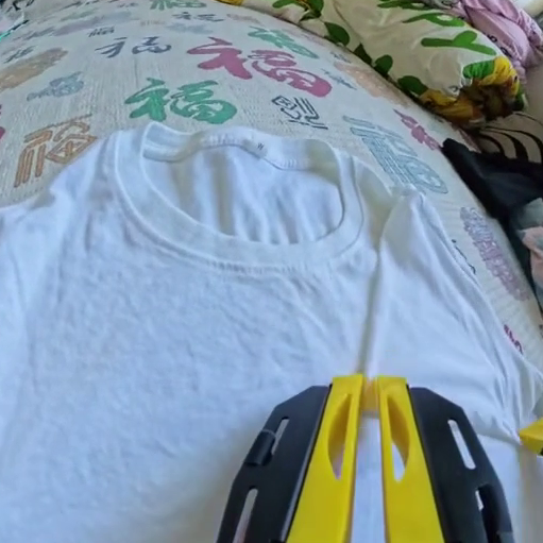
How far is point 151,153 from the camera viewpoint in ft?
0.925

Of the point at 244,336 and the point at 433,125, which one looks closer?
the point at 244,336

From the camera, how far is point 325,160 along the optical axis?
0.356 m

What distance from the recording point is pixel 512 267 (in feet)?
1.613

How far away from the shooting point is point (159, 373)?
7.16 inches

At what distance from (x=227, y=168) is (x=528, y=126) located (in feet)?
4.068

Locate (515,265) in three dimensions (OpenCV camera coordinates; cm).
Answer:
(50.6, -5.1, 50.6)

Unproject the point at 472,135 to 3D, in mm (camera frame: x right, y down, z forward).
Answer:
(732, -619, 1014)

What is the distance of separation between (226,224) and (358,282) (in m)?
0.128

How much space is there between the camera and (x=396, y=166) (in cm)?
48.1

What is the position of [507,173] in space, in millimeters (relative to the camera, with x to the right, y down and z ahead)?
(580, -314, 635)

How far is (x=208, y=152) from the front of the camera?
0.960 feet

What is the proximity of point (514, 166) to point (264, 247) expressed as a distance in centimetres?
86.6

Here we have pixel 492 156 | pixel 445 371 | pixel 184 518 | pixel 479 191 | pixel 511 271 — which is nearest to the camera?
pixel 184 518

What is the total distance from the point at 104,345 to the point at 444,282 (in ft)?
1.146

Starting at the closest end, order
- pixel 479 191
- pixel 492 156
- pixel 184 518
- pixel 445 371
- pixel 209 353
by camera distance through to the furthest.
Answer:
pixel 184 518
pixel 209 353
pixel 445 371
pixel 479 191
pixel 492 156

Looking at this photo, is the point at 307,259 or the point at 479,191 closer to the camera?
the point at 307,259

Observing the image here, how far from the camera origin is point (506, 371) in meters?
0.283

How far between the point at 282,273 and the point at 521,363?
1.169 feet

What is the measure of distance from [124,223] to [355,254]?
0.206 meters

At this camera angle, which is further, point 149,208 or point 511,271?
point 511,271

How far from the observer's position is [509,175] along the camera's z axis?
0.622 meters

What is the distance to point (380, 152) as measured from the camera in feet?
1.605
